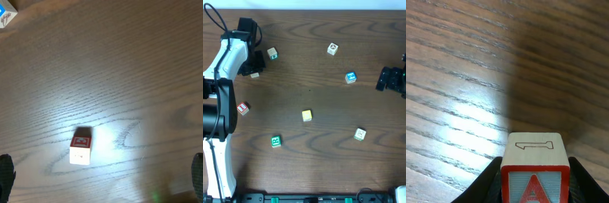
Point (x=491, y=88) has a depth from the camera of 10 cm.
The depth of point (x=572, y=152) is 11 cm.
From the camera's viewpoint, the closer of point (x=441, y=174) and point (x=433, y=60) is point (x=433, y=60).
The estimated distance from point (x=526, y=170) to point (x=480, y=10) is 8 cm.
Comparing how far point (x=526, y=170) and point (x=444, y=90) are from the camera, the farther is point (x=444, y=90).
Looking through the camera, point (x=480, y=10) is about 9 cm away.
